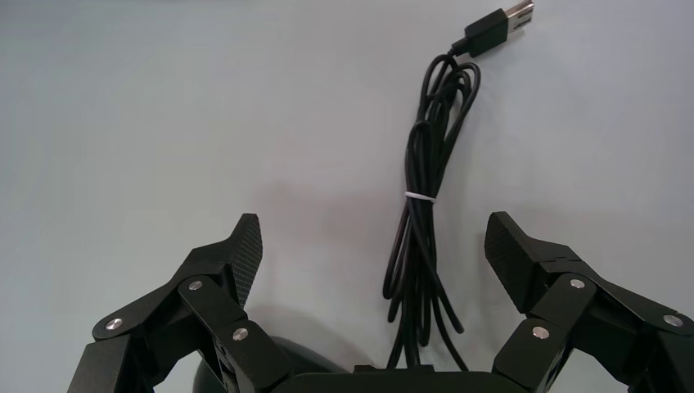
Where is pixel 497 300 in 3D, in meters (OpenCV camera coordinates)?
(0.067, 0.044, 0.158)

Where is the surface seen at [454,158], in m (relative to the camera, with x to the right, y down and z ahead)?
(0.050, -0.020, 0.168)

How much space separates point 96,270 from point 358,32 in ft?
0.668

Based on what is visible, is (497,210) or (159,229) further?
(159,229)

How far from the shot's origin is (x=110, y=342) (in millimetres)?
86

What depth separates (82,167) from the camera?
21.9 centimetres

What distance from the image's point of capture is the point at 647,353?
0.089 m

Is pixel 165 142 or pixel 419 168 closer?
pixel 419 168

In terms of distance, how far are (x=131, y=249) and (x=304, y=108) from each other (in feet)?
0.426

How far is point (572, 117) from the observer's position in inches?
6.19

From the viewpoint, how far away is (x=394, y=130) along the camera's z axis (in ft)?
0.576

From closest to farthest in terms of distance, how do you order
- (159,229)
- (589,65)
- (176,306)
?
1. (176,306)
2. (589,65)
3. (159,229)

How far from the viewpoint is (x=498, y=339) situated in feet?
0.514

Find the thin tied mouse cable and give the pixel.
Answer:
(417, 237)

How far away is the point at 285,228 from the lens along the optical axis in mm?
184

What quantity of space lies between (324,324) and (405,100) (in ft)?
0.386

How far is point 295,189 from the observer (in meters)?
0.185

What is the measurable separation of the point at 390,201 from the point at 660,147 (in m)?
0.116
